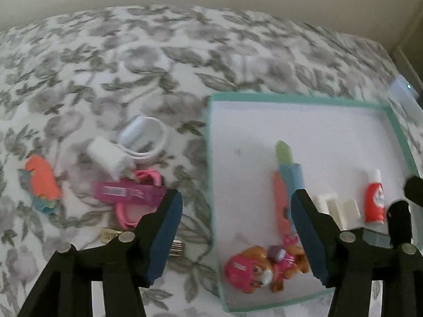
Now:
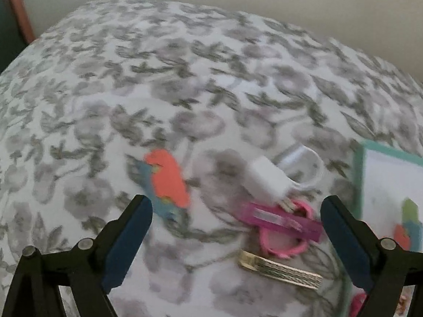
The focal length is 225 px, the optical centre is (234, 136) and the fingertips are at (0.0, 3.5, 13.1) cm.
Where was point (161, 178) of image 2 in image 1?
[36, 180]
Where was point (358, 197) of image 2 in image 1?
[208, 152]
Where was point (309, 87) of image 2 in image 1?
[159, 59]
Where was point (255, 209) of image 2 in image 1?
[103, 187]
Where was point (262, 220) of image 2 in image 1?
[113, 195]
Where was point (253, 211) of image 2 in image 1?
[102, 189]
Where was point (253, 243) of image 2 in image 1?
[114, 219]
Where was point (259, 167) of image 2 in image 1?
[95, 148]
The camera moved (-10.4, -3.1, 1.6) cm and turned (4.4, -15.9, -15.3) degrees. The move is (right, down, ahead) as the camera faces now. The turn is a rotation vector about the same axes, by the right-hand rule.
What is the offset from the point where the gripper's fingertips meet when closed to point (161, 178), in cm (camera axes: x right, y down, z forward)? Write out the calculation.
Same point in image 1: (36, 180)
Lens distortion: too large to triangulate
Depth: about 21.6 cm
Right of the camera: about -7.5 cm
Down from the camera: about 4.3 cm
From the fingertips = (right, down, depth) - fingertips = (-7.5, 4.3, 21.6) - (0.0, 3.5, 13.1) = (-7.5, 0.8, 8.5) cm
Between the fingers? no
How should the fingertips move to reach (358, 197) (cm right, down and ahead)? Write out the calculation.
Same point in image 1: (208, 152)
Lens distortion: too large to triangulate
Depth: about 21.3 cm
Right of the camera: about 13.6 cm
Down from the camera: about 6.7 cm
From the fingertips = (right, down, depth) - fingertips = (13.6, 6.7, 21.3) - (0.0, 3.5, 13.1) = (13.6, 3.2, 8.2) cm
Between the fingers? no
